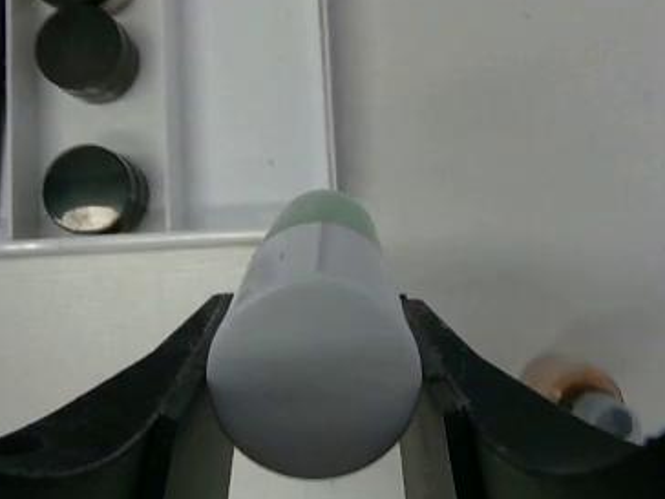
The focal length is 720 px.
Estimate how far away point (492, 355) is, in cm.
36.8
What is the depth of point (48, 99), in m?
0.39
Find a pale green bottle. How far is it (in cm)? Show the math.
Position in the image: (313, 386)
Edges: (206, 376), (400, 307)
Span in the image = √((400 − 206)² + (376 − 307)²) = 206 px
Physical span ≈ 3.0 cm
Distance = focal length × physical span / span in the image = 720 × 3.0 / 206 = 10.5 cm
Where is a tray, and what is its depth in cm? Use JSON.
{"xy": [240, 11], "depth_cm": 39.2}
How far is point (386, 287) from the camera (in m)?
0.11
